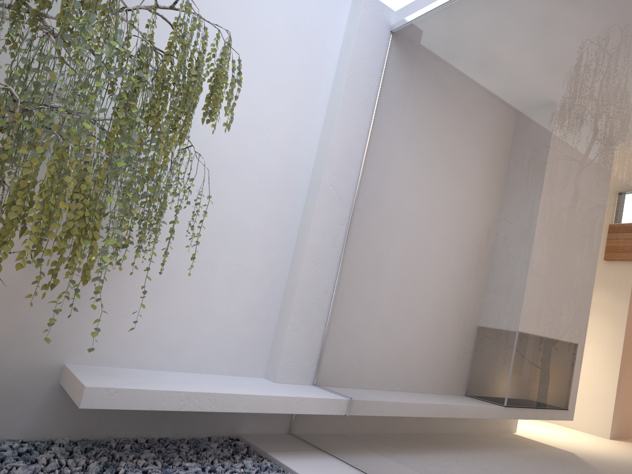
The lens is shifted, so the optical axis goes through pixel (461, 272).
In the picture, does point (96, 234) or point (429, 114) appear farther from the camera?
point (429, 114)

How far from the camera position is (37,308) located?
9.20 ft

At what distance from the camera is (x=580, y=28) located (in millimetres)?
2693

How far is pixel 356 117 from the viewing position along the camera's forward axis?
154 inches

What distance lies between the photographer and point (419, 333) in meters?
3.05

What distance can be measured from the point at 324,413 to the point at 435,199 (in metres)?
1.50

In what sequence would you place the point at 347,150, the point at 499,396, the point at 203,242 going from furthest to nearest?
the point at 347,150
the point at 203,242
the point at 499,396

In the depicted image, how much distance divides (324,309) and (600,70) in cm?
243

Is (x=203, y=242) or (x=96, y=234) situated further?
(x=203, y=242)

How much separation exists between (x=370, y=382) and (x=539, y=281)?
4.52ft

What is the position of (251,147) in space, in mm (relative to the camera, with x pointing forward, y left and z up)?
(3568, 1464, 859)

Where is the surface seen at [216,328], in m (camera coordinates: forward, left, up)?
(3.45, 1.63, -0.38)

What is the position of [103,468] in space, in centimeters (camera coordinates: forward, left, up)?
(260, 178, -98)

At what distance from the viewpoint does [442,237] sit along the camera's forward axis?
310cm

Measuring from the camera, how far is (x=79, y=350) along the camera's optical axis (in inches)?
116

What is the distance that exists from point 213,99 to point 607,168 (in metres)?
1.80

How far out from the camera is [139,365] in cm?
315

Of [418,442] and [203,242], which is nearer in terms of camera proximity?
[418,442]

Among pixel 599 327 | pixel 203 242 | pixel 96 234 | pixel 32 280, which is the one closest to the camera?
pixel 96 234

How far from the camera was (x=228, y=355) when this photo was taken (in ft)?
11.5

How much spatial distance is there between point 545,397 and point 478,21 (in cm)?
241

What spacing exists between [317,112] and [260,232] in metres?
1.01

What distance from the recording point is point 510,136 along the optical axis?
114 inches
